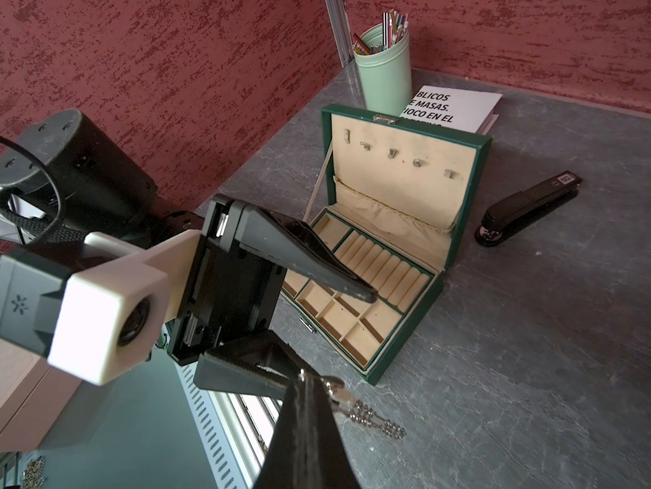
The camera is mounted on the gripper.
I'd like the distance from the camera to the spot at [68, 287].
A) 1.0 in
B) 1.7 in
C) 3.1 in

C)

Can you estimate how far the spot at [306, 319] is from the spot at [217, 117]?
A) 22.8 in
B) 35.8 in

A)

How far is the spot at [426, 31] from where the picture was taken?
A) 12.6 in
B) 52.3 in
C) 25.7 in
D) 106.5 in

C)

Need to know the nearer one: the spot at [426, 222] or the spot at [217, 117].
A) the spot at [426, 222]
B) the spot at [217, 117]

A)

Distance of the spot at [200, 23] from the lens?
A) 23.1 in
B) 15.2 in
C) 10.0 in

A)

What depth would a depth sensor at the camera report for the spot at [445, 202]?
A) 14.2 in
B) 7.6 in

A)

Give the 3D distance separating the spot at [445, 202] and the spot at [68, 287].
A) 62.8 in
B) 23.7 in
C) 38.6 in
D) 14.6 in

D)

